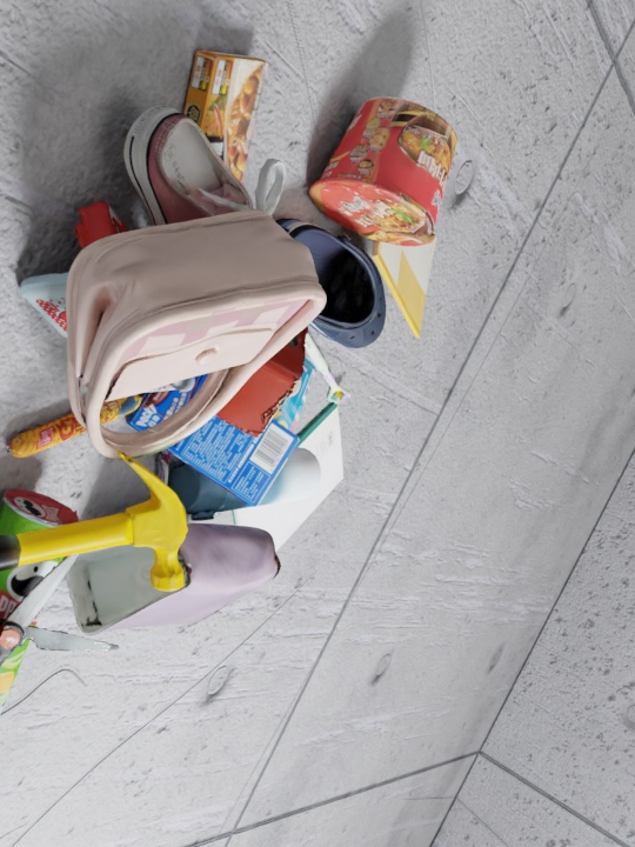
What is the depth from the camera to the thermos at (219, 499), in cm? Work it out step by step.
Opposite edges: (168, 484), (317, 473)
True size across the line of sight ≈ 16.8 cm
Apparent size = √((317 - 168)² + (484 - 473)²) = 149 px
Focal length ≈ 1080 px
Depth = focal length · true size / apparent size = 1080 · 16.8 / 149 = 121.8 cm
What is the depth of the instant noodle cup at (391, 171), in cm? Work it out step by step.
Opposite edges: (399, 98), (365, 238)
True size across the line of sight ≈ 14.8 cm
Apparent size = √((399 - 365)² + (238 - 98)²) = 144 px
Depth = focal length · true size / apparent size = 1080 · 14.8 / 144 = 111.0 cm
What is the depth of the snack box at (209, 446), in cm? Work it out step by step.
Opposite edges: (126, 420), (295, 420)
True size across the line of sight ≈ 16.7 cm
Apparent size = 295 - 126 = 169 px
Depth = focal length · true size / apparent size = 1080 · 16.7 / 169 = 106.7 cm
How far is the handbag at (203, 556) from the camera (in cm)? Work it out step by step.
Opposite edges: (74, 608), (275, 547)
True size across the line of sight ≈ 21.6 cm
Apparent size = √((275 - 74)² + (608 - 547)²) = 210 px
Depth = focal length · true size / apparent size = 1080 · 21.6 / 210 = 111.1 cm
